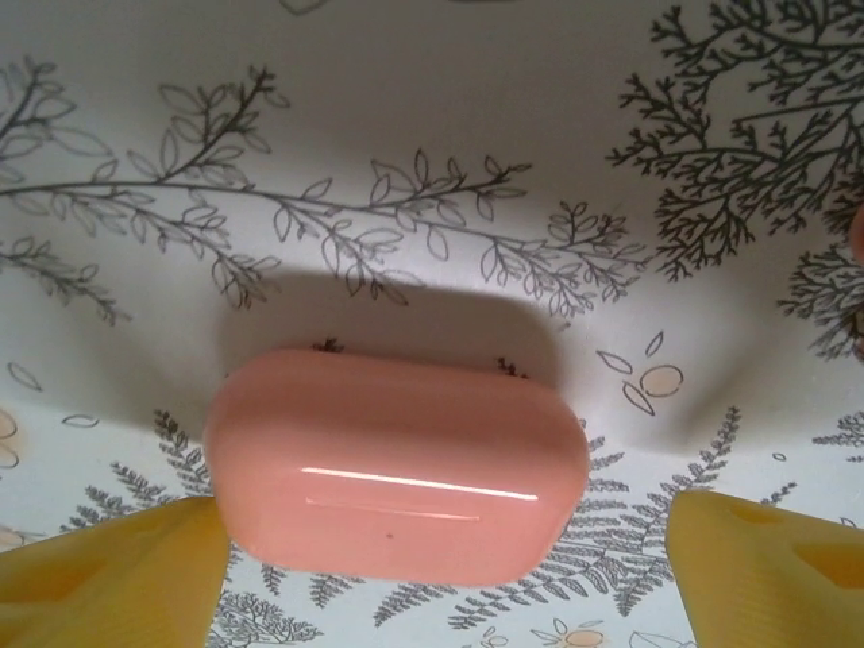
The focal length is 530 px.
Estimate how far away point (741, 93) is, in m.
0.061
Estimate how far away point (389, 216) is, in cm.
7.2
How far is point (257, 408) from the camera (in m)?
0.073
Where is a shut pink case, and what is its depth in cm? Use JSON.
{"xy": [398, 466], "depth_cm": 7.3}
